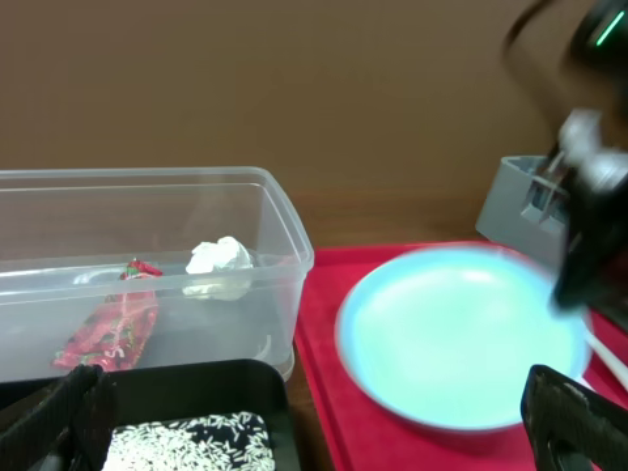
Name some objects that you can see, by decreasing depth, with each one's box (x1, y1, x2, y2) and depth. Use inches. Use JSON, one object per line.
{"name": "light blue plate", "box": [336, 243, 590, 432], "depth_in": 14.7}
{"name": "crumpled white paper", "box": [183, 237, 253, 301], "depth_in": 14.3}
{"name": "red patterned packet", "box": [52, 259, 162, 372], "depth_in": 9.9}

